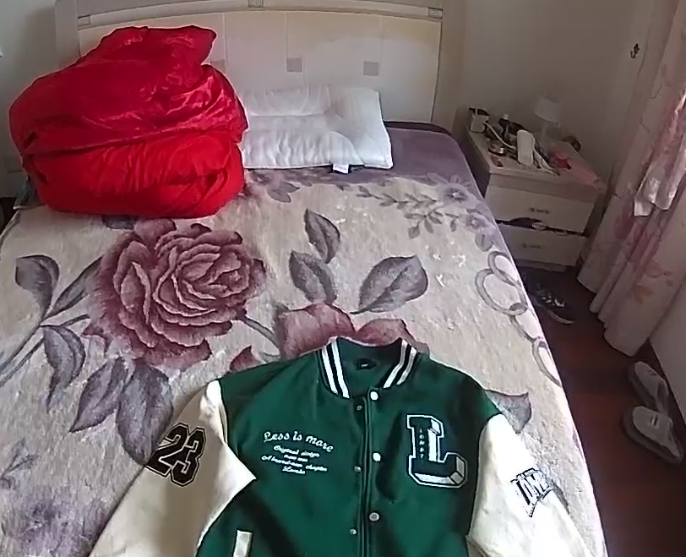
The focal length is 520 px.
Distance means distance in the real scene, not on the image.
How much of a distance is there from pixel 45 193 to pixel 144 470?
1359 millimetres

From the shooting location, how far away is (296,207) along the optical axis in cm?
216.7

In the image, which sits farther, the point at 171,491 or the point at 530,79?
the point at 530,79

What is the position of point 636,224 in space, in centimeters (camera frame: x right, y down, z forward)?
(150.6, -36.8, 240.4)

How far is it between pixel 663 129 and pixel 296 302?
1.855m

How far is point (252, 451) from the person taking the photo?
1286mm

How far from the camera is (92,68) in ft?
6.185

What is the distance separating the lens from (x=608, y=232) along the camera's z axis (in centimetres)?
269.1

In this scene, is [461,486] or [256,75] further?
[256,75]

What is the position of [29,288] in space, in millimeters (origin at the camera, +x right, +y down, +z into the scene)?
(-1177, -19, 1745)

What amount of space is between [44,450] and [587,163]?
2980 millimetres

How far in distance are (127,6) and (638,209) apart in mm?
2588

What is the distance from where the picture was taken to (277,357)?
158.2 cm

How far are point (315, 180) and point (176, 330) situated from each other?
1.014 m

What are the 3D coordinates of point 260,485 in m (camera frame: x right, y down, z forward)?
(-0.200, 0.507, 1.207)

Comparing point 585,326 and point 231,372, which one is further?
point 585,326

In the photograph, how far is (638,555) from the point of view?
1761 mm

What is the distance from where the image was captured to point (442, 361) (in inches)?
63.33

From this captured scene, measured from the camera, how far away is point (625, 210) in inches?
98.35

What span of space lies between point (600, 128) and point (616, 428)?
5.846ft

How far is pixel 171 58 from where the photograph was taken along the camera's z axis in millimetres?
2016
